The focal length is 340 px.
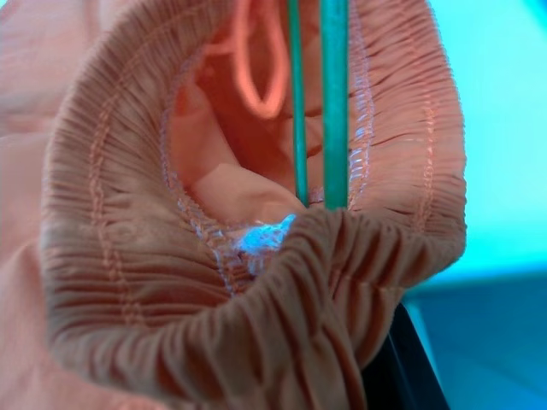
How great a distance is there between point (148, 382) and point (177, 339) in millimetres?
16

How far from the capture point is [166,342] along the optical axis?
0.100 meters

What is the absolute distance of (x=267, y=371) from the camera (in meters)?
0.100

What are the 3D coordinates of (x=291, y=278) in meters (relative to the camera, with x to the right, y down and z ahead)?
(0.006, 0.022, 0.101)

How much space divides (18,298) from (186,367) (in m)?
0.123

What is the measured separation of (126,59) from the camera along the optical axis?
0.405 feet

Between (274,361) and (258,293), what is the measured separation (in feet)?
0.070

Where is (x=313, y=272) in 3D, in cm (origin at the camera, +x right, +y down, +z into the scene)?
(1.3, 2.1, 10.3)

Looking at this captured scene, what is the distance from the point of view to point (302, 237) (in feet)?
0.348

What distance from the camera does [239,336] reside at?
0.317ft

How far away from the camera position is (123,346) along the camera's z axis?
4.24 inches

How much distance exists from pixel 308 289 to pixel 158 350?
0.048 m

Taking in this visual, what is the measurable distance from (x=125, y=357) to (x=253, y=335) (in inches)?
1.67

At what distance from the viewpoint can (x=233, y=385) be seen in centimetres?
9.9

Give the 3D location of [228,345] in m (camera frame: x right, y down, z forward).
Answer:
(-0.012, 0.040, 0.096)

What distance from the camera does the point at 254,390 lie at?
10.1cm

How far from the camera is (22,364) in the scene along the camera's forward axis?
15.8 centimetres
